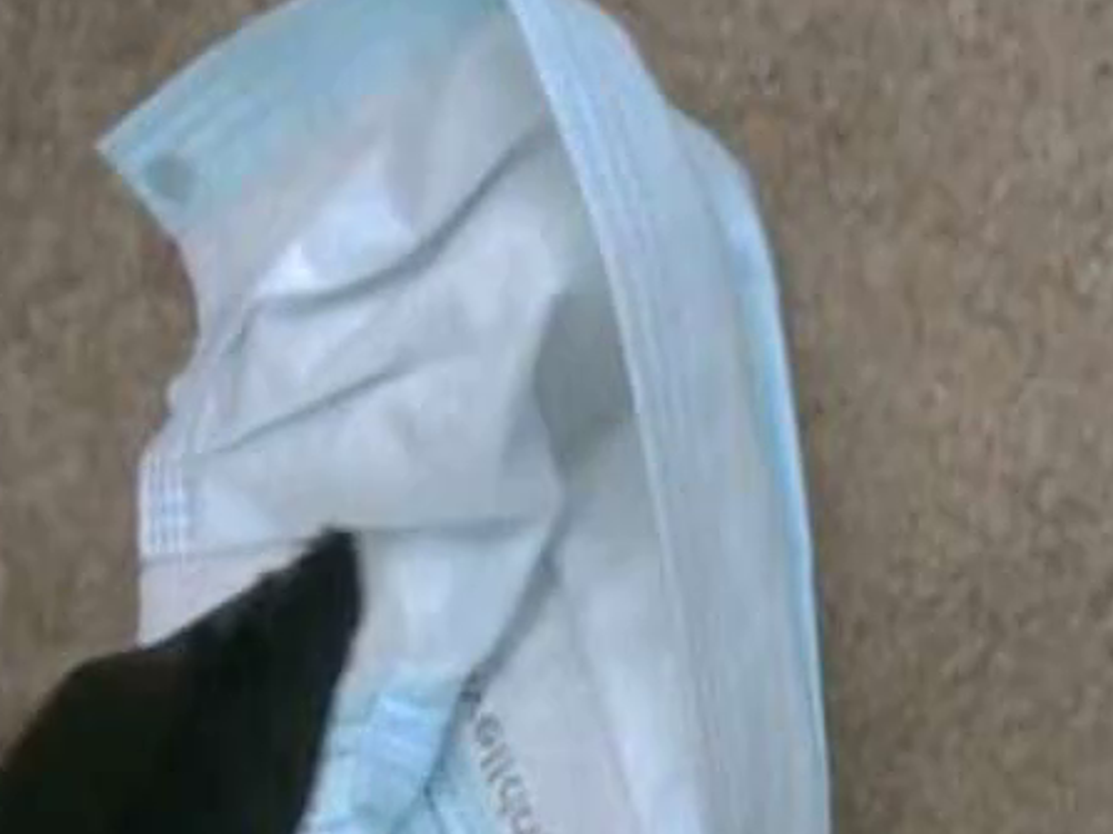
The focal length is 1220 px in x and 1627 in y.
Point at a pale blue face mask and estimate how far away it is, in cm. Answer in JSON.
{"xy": [491, 347], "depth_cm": 15.7}
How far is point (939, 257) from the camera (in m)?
0.171
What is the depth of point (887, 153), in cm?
17.5
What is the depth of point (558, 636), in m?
0.167
